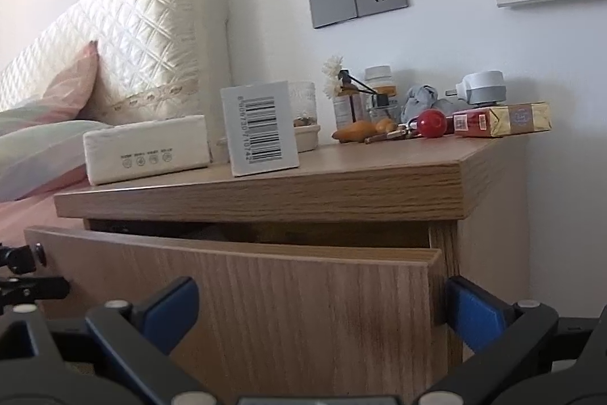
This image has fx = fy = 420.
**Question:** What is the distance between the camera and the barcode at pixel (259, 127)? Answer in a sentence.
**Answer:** The depth of the barcode at pixel (259, 127) is 239 mm.

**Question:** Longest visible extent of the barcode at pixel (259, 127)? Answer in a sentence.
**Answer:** The longest visible dimension of the barcode at pixel (259, 127) is 37 mm.

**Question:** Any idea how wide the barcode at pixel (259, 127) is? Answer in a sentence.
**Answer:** The barcode at pixel (259, 127) is approximately 20 mm in width.

